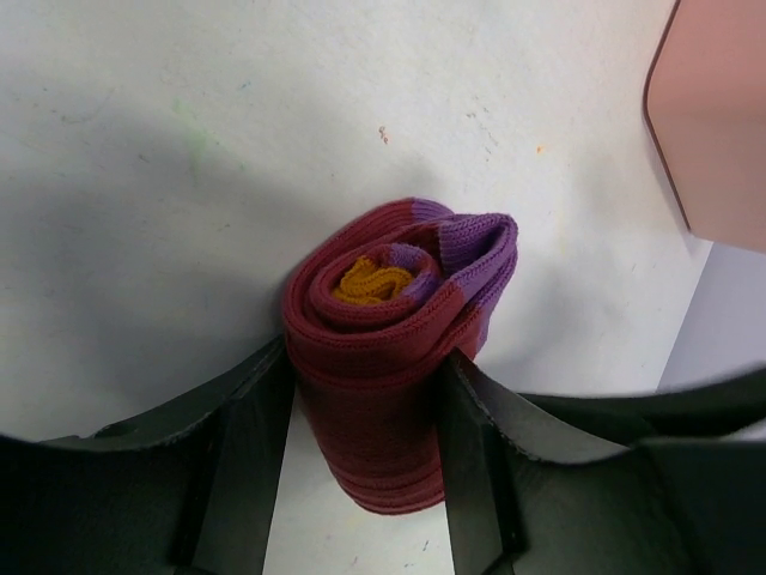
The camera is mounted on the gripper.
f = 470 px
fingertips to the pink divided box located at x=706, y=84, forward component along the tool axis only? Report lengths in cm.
18.8 centimetres
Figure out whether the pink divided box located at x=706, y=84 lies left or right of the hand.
Right
